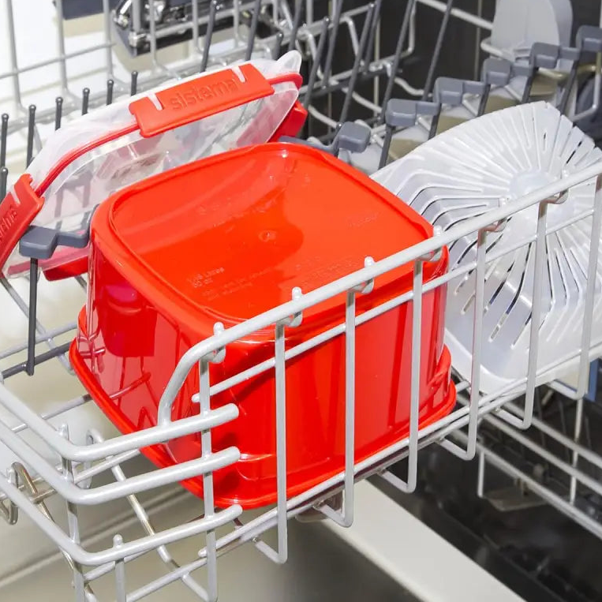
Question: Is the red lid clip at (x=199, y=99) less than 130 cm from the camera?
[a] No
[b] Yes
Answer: b

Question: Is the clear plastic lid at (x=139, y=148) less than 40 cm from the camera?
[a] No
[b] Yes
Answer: a

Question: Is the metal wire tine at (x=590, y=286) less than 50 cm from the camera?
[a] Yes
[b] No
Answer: b

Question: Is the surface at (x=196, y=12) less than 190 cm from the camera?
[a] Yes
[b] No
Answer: a

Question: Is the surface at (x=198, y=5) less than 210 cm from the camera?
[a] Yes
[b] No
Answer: a

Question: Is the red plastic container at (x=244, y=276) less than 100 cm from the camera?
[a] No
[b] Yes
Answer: b

